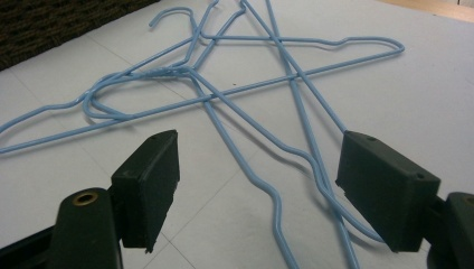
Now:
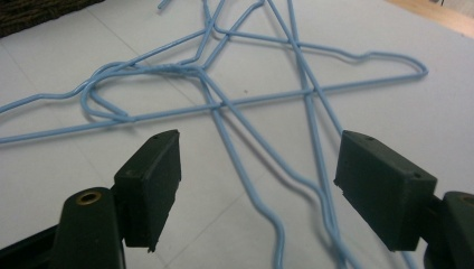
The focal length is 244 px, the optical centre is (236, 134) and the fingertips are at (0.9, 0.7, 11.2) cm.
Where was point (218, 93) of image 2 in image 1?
[209, 87]
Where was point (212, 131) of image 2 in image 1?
[205, 121]
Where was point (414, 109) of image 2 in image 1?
[395, 81]
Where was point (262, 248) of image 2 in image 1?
[260, 216]
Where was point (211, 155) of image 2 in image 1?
[206, 140]
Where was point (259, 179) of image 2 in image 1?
[253, 157]
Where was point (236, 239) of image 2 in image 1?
[234, 211]
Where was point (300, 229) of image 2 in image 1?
[295, 195]
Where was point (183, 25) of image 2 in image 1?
[173, 37]
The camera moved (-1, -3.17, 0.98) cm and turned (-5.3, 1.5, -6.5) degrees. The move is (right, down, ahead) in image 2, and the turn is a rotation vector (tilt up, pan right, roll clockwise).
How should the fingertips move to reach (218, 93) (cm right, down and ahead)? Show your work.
Same point in image 1: (209, 87)
Lens distortion: small
Without the rotation = (209, 87) rotated by (5.3, -1.5, 6.5) degrees = (209, 60)
Parallax in y = 60 - 93 = -33 px
Pixels from centre = 60 - 134 = -74 px
Depth = (focal length * move down - pixels from centre * move ahead) / parallax = (244 * (-3.17) - (-74) * 0.98) / (-33) = (-773.48 - (-72.52)) / (-33) = -700.96 / (-33) = 21.2 cm
Right of the camera = (x - centre x) * depth / focal length = (218 - 236) * 21.2 / 244 = -1.6 cm
Down from the camera = (y - centre y) * depth / focal length = (93 - 134) * 21.2 / 244 = -3.6 cm
From the fingertips = (right, down, depth) - fingertips = (-1.6, -3.6, 21.2) - (0.9, 0.7, 11.2) = (-2.5, -4.3, 10.0) cm
Between the fingers? no
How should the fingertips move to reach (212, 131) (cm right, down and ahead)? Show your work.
Same point in image 1: (205, 121)
Lens distortion: small
Without the rotation = (205, 121) rotated by (5.3, -1.5, 6.5) degrees = (201, 94)
Parallax in y = 94 - 131 = -37 px
Pixels from centre = 94 - 134 = -40 px
Depth = (focal length * move down - pixels from centre * move ahead) / parallax = (244 * (-3.17) - (-40) * 0.98) / (-37) = (-773.48 - (-39.2)) / (-37) = -734.28 / (-37) = 19.8 cm
Right of the camera = (x - centre x) * depth / focal length = (212 - 236) * 19.8 / 244 = -1.9 cm
Down from the camera = (y - centre y) * depth / focal length = (131 - 134) * 19.8 / 244 = -0.2 cm
From the fingertips = (right, down, depth) - fingertips = (-1.9, -0.2, 19.8) - (0.9, 0.7, 11.2) = (-2.8, -0.9, 8.6) cm
Between the fingers? no
